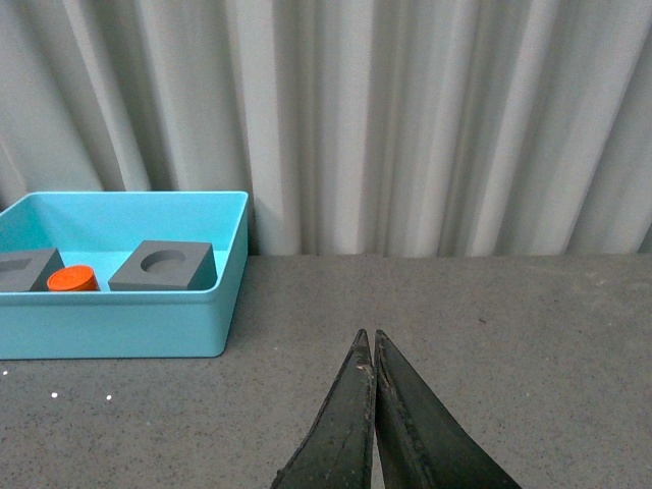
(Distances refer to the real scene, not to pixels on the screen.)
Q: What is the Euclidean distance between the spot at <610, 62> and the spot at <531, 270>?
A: 29.0 cm
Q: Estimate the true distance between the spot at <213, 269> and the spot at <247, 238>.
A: 10.2 cm
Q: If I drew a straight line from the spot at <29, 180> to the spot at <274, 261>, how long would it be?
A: 36.7 cm
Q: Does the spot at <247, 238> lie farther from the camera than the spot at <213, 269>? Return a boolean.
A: true
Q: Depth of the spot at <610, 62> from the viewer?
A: 49.6 cm
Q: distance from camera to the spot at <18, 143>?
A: 53.7 cm
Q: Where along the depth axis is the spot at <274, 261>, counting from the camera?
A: 61.8 cm
